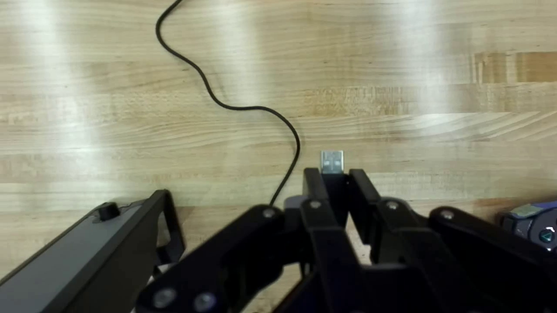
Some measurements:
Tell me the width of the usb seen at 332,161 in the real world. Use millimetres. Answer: Around 12 mm, I'd say.
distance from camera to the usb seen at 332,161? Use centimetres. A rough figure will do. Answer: It's 17 cm away.
